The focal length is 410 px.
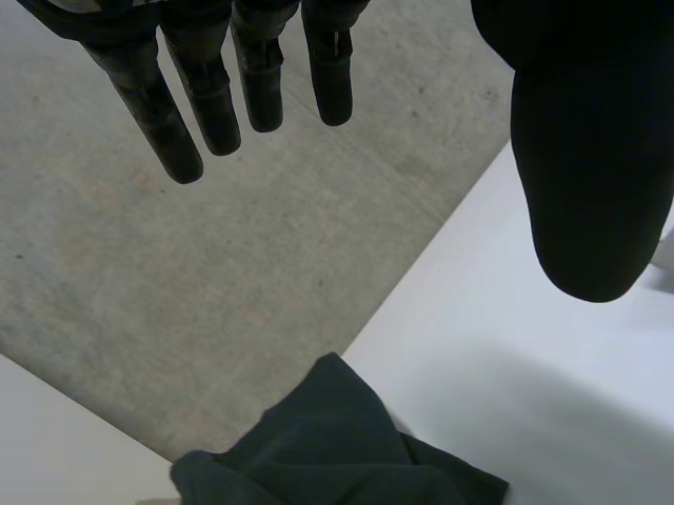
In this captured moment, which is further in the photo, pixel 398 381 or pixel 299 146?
pixel 299 146

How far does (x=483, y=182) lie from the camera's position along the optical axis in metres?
0.655

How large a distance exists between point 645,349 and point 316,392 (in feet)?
0.715

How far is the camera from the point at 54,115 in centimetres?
57.8

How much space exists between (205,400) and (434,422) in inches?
16.35

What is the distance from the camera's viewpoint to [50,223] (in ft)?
1.930

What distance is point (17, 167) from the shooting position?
575 mm

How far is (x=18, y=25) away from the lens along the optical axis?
56.2cm

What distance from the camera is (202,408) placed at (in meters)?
0.644

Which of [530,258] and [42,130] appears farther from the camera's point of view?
[42,130]

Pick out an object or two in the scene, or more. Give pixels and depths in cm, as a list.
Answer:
- dark cloth (325, 447): 25.0 cm

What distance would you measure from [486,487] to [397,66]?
600 millimetres

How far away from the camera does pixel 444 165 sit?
680mm

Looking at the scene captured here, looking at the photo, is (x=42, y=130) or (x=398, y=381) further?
(x=42, y=130)

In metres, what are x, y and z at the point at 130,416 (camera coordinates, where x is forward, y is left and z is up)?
(0.627, 0.318, -0.245)

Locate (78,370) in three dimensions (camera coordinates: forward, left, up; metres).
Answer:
(0.610, 0.386, -0.171)

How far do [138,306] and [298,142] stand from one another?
1.139 feet

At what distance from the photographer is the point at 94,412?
0.616 m
